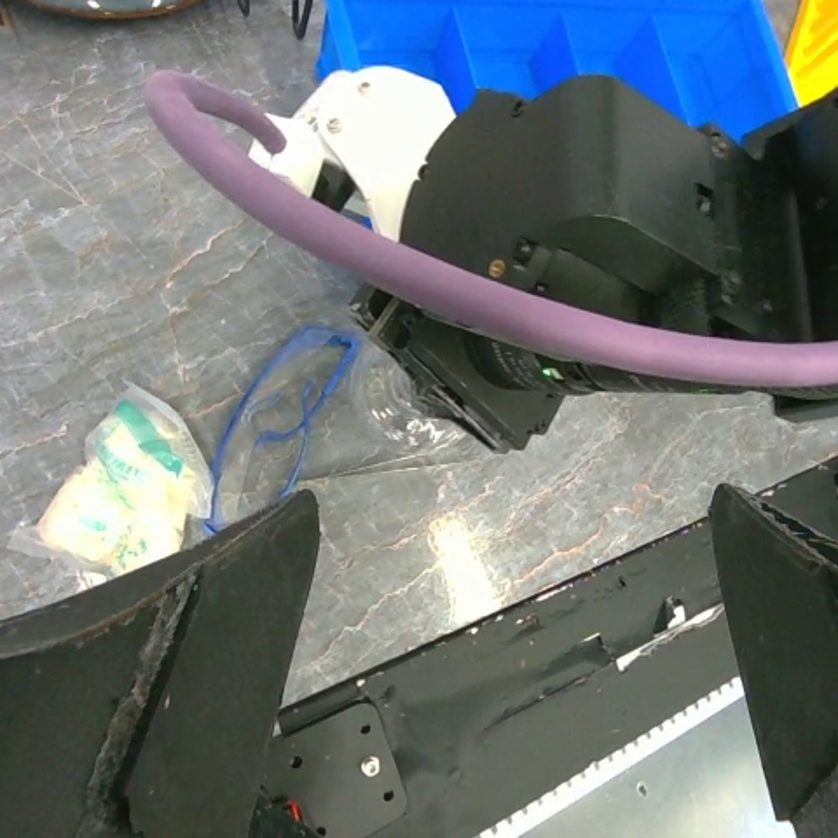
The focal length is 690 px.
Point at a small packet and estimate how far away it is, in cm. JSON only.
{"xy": [114, 519], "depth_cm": 35.1}
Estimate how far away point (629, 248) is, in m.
0.150
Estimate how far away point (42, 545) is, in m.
0.344
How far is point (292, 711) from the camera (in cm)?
38.8
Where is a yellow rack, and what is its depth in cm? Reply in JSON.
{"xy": [831, 27], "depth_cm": 64.3}
